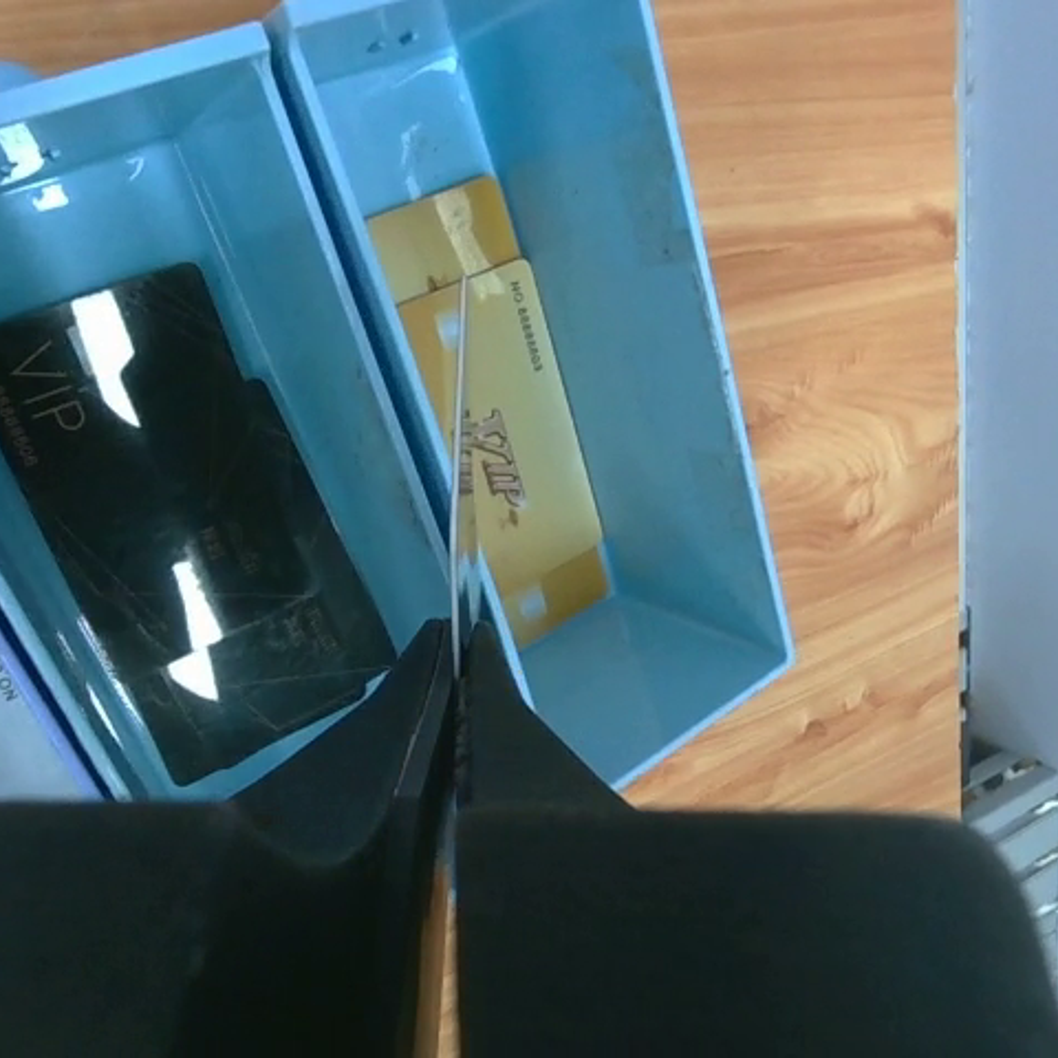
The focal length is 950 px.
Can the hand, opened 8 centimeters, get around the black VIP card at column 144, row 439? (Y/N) Y
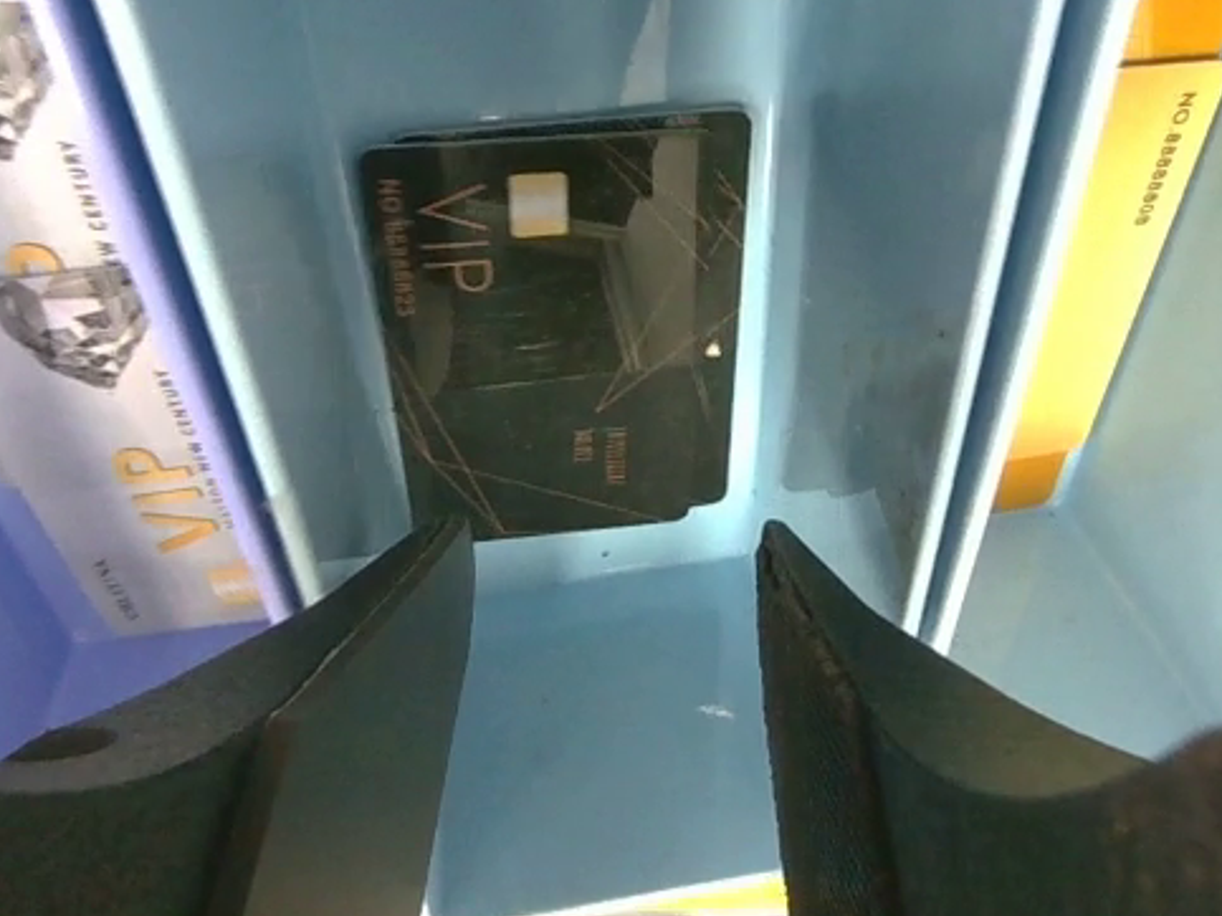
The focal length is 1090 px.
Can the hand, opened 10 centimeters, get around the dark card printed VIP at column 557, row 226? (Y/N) Y
